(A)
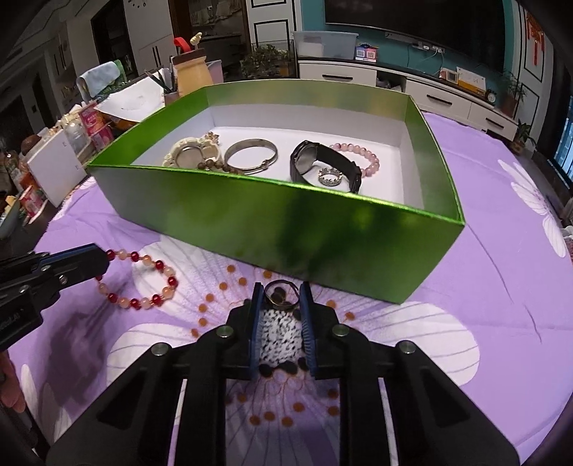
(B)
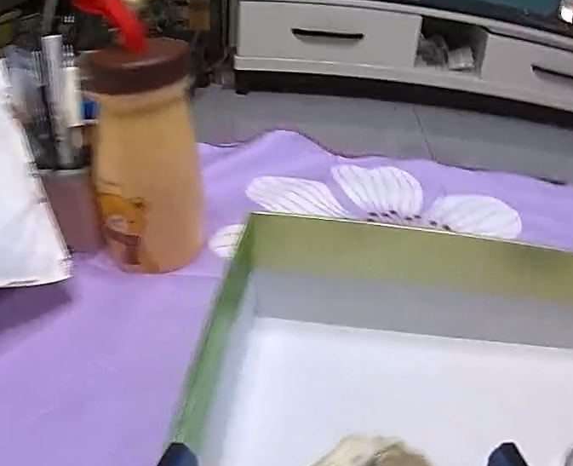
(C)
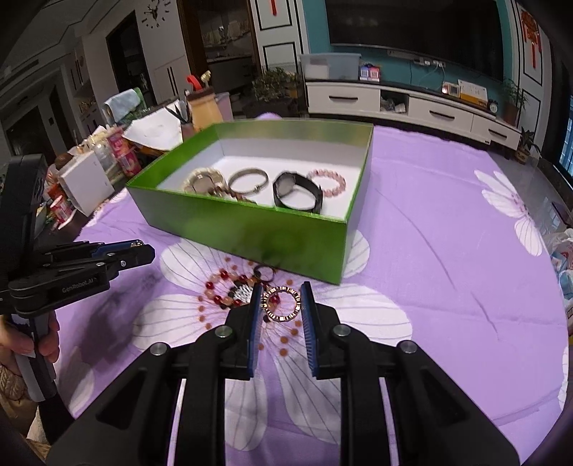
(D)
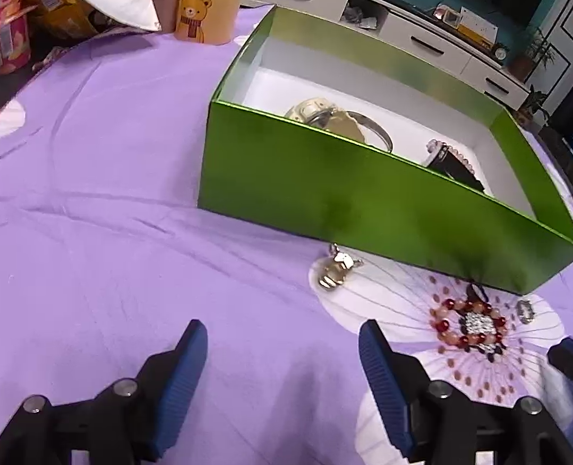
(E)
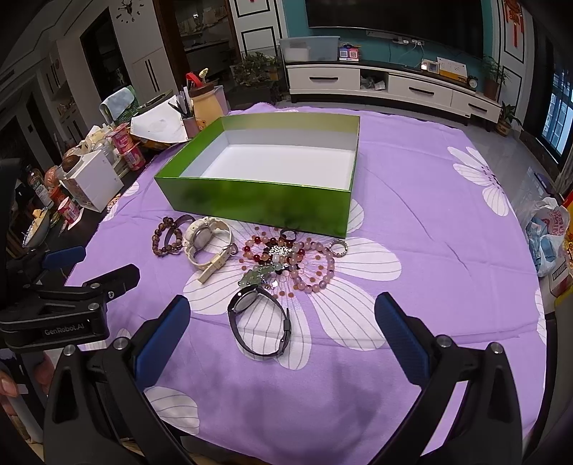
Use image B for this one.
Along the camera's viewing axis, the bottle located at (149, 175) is 12 inches out.
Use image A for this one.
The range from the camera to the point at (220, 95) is 10 inches.
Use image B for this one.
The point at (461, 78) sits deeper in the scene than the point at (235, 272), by 58 inches.
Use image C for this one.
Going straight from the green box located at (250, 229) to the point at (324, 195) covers 5 inches.
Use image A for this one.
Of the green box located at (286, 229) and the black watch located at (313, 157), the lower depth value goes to the green box.
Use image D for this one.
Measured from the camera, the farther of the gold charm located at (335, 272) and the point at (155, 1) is the point at (155, 1).
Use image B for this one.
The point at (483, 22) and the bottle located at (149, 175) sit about 64 inches from each other.
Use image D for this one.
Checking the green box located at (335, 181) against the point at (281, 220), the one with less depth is the green box located at (335, 181).
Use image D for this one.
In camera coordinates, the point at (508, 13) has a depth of 57 inches.
